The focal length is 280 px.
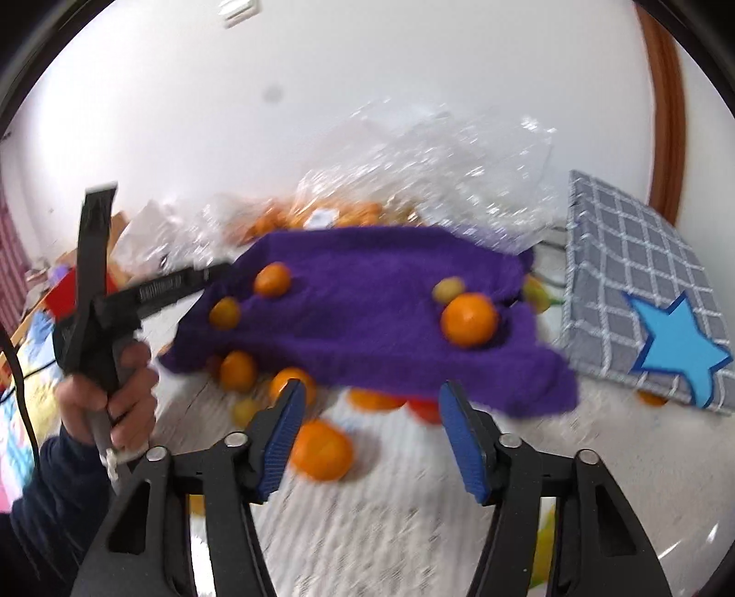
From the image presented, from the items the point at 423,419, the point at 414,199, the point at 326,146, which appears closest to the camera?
the point at 423,419

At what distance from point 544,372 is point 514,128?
24.0cm

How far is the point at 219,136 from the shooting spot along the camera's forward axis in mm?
471

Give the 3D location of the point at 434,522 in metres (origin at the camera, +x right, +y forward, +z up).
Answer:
(0.035, 0.127, -0.120)

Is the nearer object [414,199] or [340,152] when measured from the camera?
[414,199]

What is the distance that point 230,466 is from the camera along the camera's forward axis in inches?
2.43

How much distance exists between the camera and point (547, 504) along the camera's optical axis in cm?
11.8

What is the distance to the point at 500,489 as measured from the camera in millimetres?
60

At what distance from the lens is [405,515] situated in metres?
0.133

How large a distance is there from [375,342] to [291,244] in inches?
8.53

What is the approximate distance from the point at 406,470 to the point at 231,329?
219mm

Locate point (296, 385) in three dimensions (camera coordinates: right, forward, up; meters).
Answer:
(-0.031, 0.109, -0.029)

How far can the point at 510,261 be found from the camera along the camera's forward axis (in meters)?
0.257

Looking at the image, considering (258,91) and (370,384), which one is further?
(258,91)

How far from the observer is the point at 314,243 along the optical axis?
37.3cm

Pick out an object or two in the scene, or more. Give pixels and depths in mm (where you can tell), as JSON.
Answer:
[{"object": "loose orange", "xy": [322, 453], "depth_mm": 145}, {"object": "purple towel", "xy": [368, 312], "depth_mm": 272}, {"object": "blue star", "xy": [678, 342]}]

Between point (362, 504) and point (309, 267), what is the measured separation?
0.940 feet

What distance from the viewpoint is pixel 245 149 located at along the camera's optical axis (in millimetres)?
486
